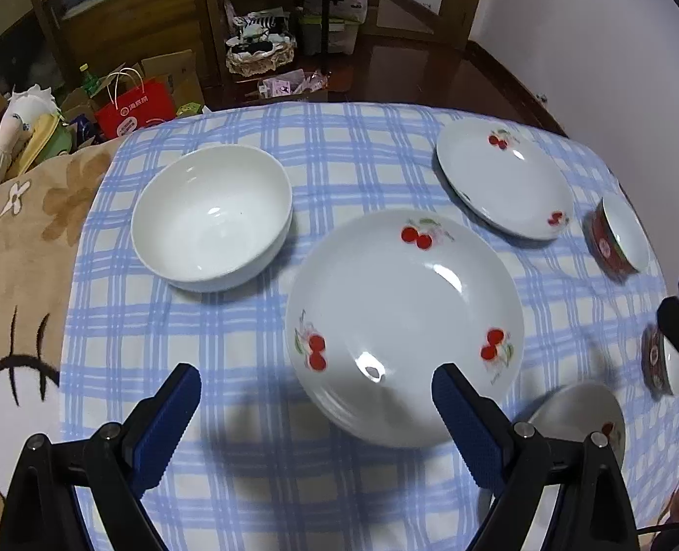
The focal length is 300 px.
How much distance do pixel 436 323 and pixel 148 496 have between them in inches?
11.02

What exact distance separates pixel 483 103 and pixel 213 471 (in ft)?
5.56

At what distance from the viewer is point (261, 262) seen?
0.681 feet

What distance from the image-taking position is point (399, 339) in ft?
0.76

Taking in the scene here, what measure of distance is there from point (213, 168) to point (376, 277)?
0.577 ft

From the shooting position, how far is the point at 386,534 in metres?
0.17

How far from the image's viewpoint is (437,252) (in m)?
0.26

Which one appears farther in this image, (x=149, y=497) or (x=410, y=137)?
(x=410, y=137)

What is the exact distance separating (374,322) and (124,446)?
20.1 cm

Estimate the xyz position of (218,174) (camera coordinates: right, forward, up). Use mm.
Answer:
(-110, 251, 94)

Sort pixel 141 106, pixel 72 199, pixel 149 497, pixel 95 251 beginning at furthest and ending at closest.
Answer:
pixel 141 106 → pixel 72 199 → pixel 95 251 → pixel 149 497

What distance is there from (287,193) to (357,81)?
121.4cm

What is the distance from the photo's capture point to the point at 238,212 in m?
0.27

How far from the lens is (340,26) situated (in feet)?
3.44

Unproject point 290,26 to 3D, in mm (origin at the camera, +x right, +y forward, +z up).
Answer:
(-196, 1016, 1141)

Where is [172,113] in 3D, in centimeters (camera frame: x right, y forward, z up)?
(-50.7, 73.8, 51.1)

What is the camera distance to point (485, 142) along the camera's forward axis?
1.123 ft

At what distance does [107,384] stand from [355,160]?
1.068 ft

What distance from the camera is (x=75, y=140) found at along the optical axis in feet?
1.77

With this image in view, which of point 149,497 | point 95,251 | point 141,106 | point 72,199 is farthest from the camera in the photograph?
point 141,106

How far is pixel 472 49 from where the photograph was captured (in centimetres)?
147.0

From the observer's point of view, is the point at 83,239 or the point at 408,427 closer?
the point at 408,427

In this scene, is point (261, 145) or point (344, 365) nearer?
point (344, 365)
